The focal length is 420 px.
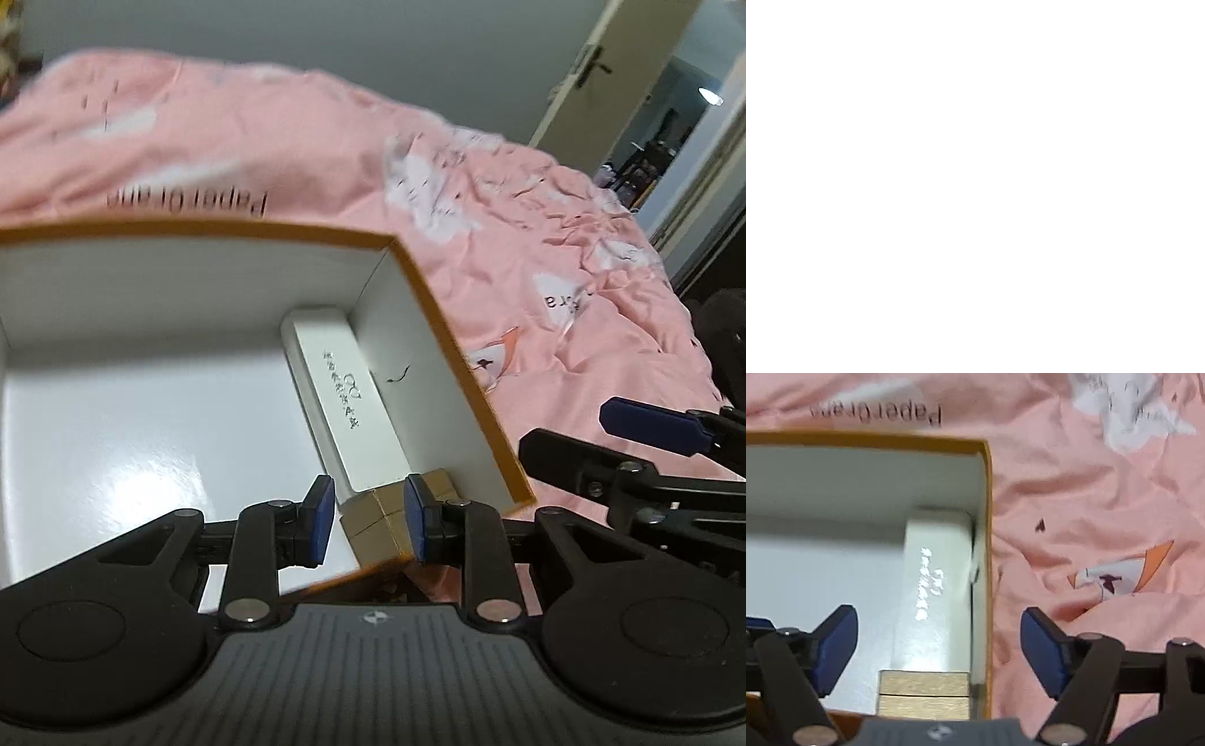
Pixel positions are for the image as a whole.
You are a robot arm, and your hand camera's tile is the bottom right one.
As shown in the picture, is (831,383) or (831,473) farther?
(831,383)

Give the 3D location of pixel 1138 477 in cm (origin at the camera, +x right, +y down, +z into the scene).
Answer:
(18.7, -8.8, 44.7)

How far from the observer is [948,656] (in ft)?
1.000

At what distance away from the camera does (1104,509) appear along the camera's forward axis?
403 millimetres

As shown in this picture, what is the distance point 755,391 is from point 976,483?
371mm

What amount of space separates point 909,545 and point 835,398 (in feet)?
0.880

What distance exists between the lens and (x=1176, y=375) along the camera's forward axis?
0.583m

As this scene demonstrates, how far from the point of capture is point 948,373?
0.464 metres

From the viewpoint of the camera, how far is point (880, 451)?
323mm

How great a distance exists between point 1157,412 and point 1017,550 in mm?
334

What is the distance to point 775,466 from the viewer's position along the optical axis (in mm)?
332

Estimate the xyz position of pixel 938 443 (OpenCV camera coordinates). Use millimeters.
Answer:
(-28, -89, 315)

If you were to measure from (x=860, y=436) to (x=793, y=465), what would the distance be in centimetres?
7.2

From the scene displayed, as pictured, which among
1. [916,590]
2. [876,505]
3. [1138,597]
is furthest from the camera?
[876,505]

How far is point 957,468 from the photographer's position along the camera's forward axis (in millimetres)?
337

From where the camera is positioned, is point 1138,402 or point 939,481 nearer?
point 939,481

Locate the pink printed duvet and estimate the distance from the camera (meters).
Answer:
(1145, 485), 0.441 meters

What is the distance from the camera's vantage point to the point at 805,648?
3.87 inches

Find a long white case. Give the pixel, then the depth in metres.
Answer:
[937, 575], 0.341 metres

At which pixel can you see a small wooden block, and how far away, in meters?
(923, 692), 0.251 meters
